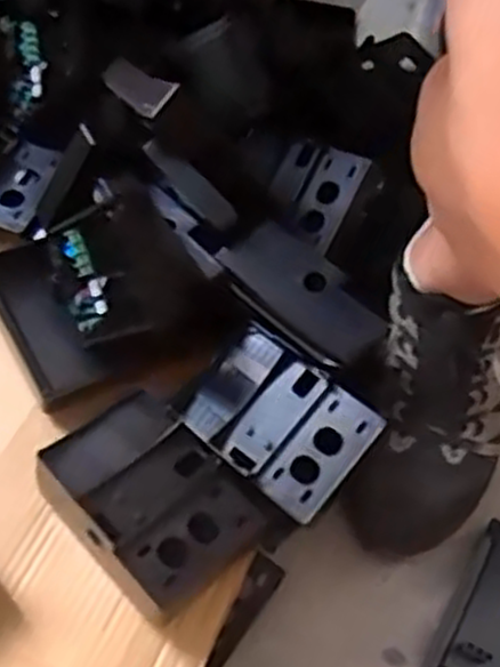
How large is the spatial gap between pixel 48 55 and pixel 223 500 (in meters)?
0.376

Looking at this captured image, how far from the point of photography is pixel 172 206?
0.616 m

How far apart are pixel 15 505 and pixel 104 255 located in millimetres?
175

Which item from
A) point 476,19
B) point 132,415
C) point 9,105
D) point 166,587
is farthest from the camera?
point 9,105

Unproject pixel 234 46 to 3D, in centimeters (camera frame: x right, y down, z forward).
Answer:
(-1.2, -22.6, 68.3)

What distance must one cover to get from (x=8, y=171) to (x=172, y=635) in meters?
0.373

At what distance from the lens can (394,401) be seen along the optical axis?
0.619m

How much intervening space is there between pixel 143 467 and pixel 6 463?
10.8 centimetres

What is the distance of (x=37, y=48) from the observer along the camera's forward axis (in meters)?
0.689

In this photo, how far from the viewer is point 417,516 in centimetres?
61.4

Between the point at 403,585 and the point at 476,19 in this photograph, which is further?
the point at 403,585

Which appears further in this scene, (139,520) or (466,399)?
(466,399)

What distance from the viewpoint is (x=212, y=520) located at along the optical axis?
1.778 ft

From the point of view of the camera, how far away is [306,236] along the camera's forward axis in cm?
62.5

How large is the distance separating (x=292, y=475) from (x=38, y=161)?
1.082 feet

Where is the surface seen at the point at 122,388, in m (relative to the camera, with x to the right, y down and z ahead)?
(-0.085, 0.037, 0.585)

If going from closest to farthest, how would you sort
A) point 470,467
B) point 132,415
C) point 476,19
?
point 476,19 < point 132,415 < point 470,467

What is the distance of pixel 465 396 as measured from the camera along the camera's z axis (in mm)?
614

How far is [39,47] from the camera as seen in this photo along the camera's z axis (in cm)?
68.8

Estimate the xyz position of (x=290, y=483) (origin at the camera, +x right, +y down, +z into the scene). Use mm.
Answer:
(26, 97, 556)

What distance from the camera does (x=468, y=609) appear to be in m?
0.622

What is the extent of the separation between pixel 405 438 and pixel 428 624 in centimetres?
14.3
